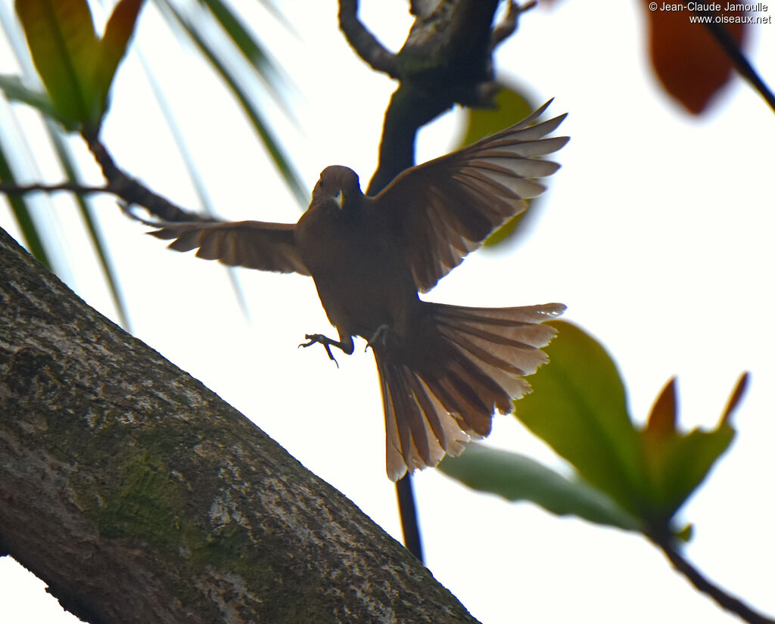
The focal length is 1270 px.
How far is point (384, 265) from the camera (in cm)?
96.0
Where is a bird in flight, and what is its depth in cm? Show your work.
Position in the image: (405, 265)
Endpoints: (327, 169), (510, 411)
Size in pixels = sqrt((510 - 327)**2 + (411 - 169)**2) = 303 px
Real size ~ 23.2 cm
Depth = focal length * real size / size in pixels = 1270 * 23.2 / 303 = 97.2 cm
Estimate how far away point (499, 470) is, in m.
0.836
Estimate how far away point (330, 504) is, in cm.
74.6
